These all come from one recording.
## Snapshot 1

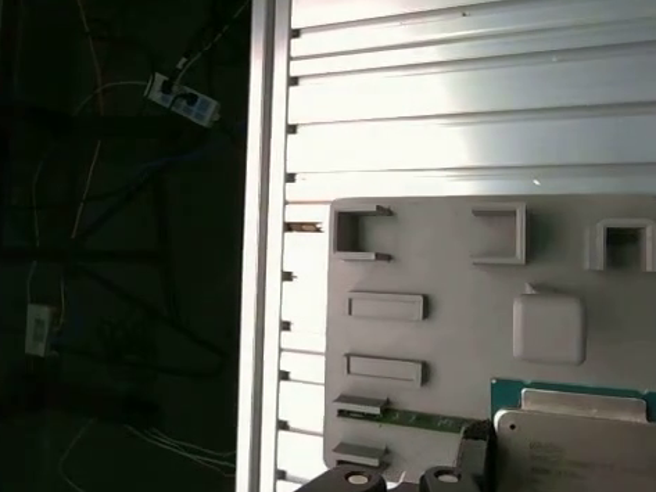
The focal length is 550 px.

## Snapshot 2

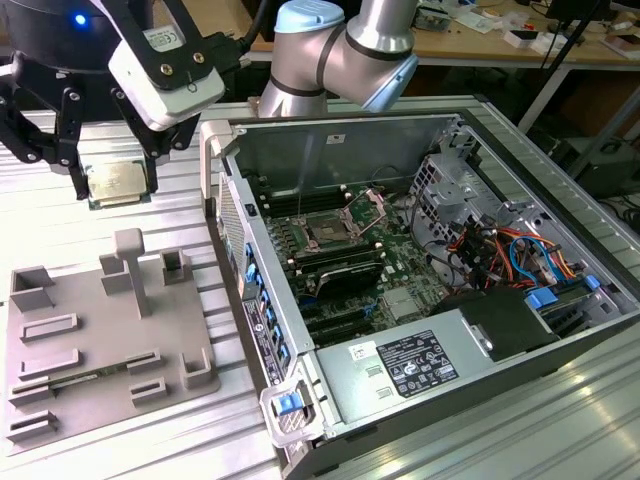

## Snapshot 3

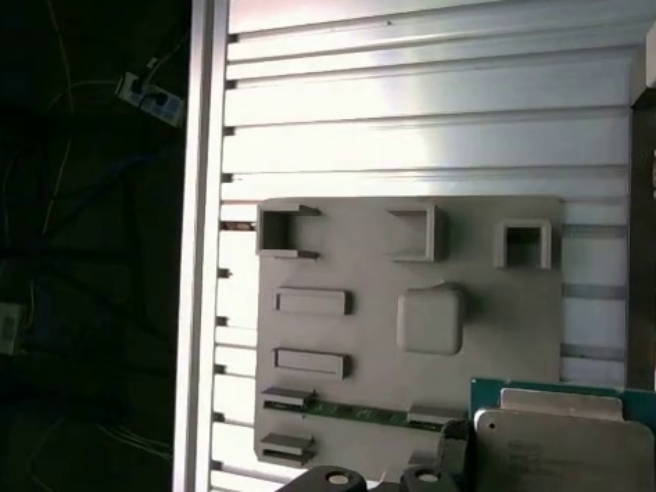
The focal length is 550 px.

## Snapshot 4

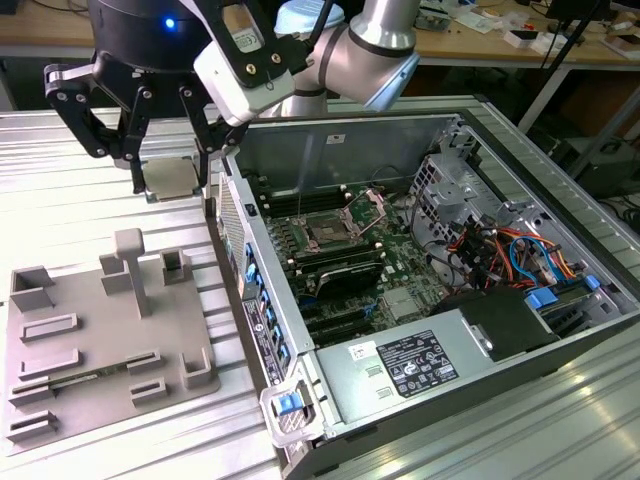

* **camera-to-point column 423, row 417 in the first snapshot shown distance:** 355 mm.
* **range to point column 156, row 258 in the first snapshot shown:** 1345 mm.
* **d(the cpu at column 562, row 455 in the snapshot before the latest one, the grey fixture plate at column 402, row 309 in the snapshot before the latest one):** 104 mm.
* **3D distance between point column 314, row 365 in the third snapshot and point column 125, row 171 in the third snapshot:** 1154 mm.
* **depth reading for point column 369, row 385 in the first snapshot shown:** 371 mm.
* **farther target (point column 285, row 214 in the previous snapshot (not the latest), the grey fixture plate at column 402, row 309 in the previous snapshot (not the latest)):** Point column 285, row 214 in the previous snapshot (not the latest).
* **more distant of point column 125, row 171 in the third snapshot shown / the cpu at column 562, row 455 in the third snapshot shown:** Point column 125, row 171 in the third snapshot shown.
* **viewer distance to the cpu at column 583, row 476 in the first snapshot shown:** 144 mm.
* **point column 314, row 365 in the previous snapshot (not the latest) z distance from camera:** 373 mm.
